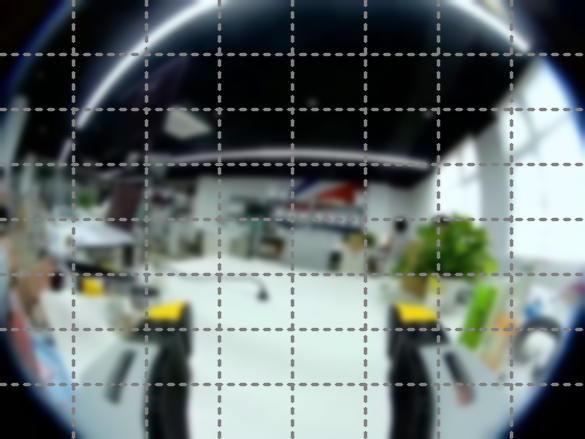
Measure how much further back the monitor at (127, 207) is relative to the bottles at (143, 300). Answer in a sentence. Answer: The monitor at (127, 207) is more remote from the camera than the bottles at (143, 300) by 37.5 centimeters.
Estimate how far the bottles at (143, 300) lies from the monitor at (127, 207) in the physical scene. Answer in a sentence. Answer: A string stretched from the monitor at (127, 207) to the bottles at (143, 300) would measure 60.7 centimeters.
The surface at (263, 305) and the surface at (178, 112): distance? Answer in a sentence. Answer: The surface at (178, 112) lies at a distance from the surface at (263, 305) of about 298.6 centimeters.
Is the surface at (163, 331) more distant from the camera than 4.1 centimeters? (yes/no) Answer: Yes
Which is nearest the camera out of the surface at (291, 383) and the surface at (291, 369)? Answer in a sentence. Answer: Of the surface at (291, 383) and the surface at (291, 369), the one in front from the camera's view is the surface at (291, 383).
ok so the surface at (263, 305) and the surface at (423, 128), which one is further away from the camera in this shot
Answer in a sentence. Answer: Of the surface at (263, 305) and the surface at (423, 128), the camera is farther from the surface at (423, 128).
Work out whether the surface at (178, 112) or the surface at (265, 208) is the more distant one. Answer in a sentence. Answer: Comparing how far the surface at (178, 112) and the surface at (265, 208) are from the camera, the farther is the surface at (265, 208).
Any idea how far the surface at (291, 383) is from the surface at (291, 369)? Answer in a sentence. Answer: Measured in 3D, the distance from the surface at (291, 383) to the surface at (291, 369) is 4.0 centimeters.
